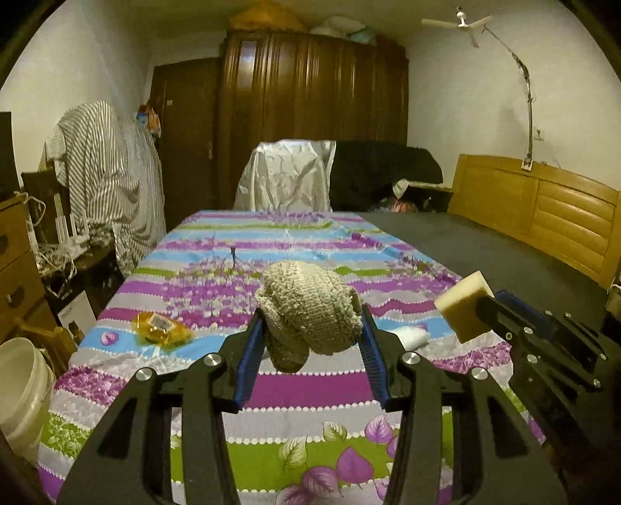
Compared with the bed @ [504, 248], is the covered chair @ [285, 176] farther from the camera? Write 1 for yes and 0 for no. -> 1
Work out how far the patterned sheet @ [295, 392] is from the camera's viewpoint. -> Approximately 27.4 centimeters.
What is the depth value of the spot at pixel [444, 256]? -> Close to 82.1 centimeters.
